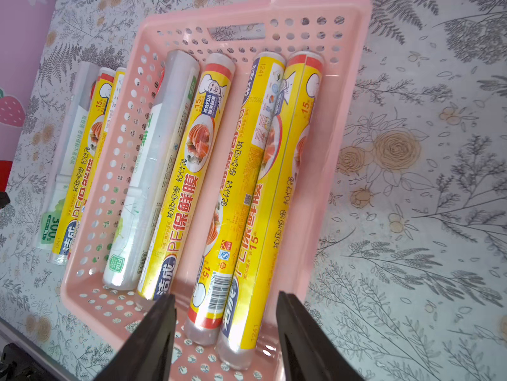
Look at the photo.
How far forward is the pink basket near <324, 27>, measured from the fingertips along where the gripper points?
Options: 27.6 centimetres | 18.0 centimetres | 42.4 centimetres | 11.7 centimetres

18.0 centimetres

Would you need to slide right to line up with the pink basket near <324, 27>?
Options: No | Yes

Yes

